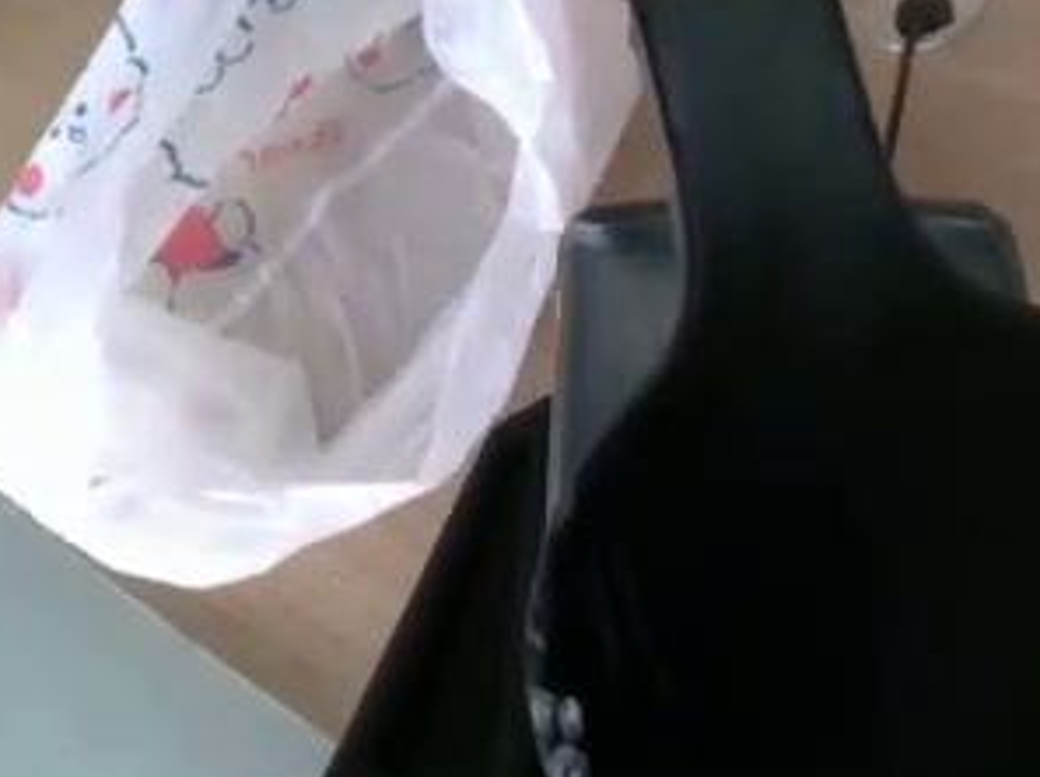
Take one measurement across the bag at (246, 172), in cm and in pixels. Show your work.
True size ≈ 18.2 cm
Endpoints: (82, 75), (528, 339)
Size in the image = √((528 - 82)² + (339 - 75)²) = 518 px
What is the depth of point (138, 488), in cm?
43.3
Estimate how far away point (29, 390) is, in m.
0.434
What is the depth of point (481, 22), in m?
0.462
